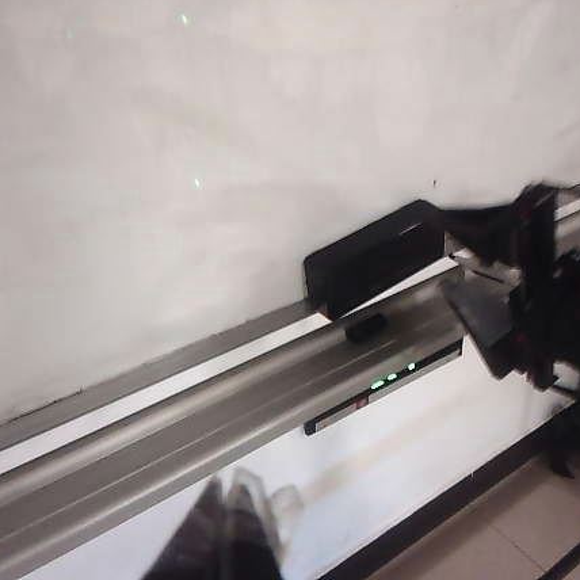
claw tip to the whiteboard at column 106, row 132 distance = 28.4cm
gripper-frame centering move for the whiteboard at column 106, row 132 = left: 9.1cm; down: 2.6cm
